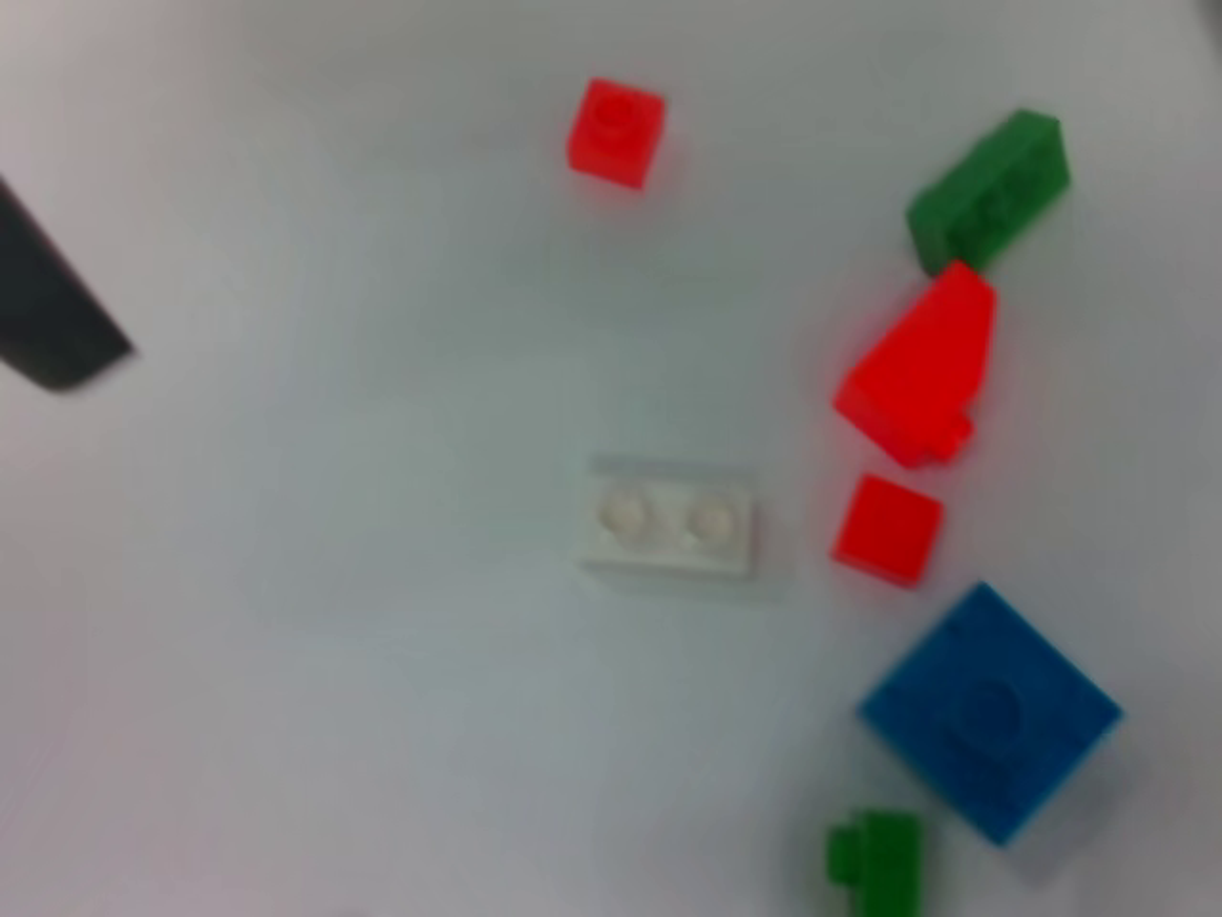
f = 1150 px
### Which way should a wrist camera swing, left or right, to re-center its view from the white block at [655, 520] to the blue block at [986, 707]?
right

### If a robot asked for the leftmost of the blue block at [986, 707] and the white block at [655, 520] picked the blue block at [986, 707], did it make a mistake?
yes

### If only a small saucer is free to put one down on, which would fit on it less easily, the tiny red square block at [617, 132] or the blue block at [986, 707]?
the blue block

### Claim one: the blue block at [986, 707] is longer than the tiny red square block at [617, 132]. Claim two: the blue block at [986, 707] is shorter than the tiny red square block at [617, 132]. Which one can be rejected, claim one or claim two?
claim two

